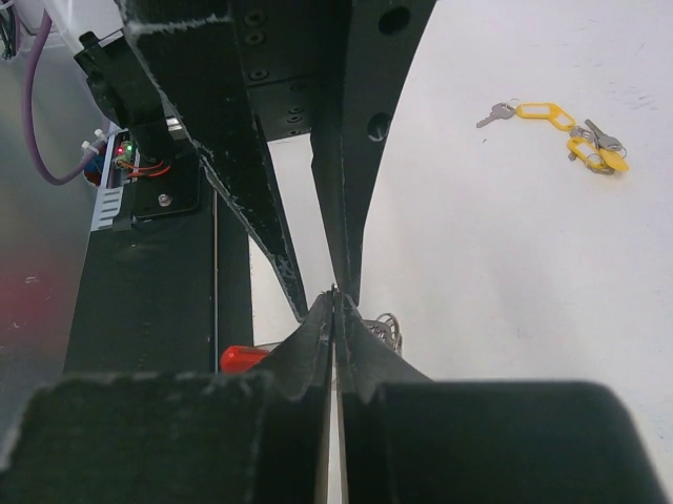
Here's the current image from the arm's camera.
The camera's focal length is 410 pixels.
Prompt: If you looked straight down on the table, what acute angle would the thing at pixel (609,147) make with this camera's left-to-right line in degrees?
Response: 89 degrees.

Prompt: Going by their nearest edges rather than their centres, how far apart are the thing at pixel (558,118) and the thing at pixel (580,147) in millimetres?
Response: 14 millimeters.

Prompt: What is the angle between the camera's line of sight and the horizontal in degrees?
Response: 59 degrees.

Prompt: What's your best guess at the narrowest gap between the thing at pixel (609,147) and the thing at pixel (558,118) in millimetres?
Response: 9 millimeters.

